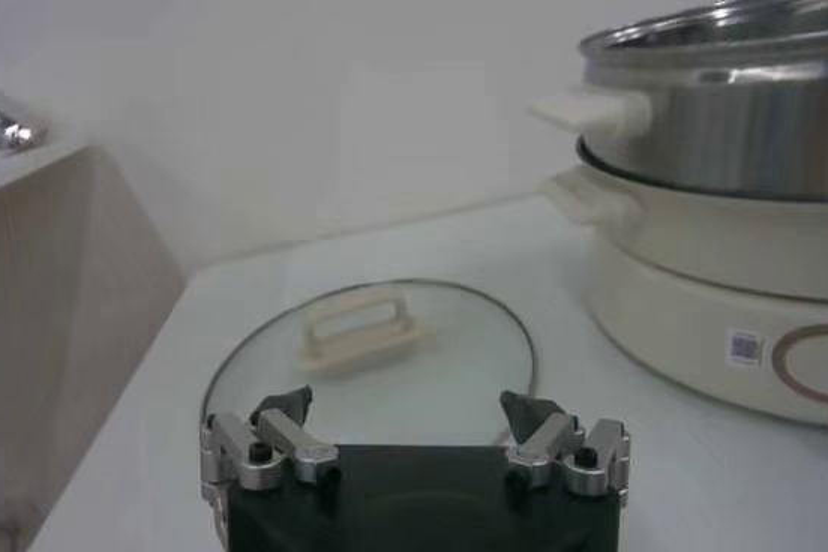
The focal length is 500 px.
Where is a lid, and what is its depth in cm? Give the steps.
Pixel: (407, 350)
Opposite edges: (227, 359), (536, 363)
Size in the image = √((536 - 227)² + (363 - 359)²) = 309 px
Actual size ≈ 28.3 cm
Distance = focal length × actual size / size in the image = 500 × 28.3 / 309 = 45.8 cm
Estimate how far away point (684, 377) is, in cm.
32.7
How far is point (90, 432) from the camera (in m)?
0.822
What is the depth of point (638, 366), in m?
0.367
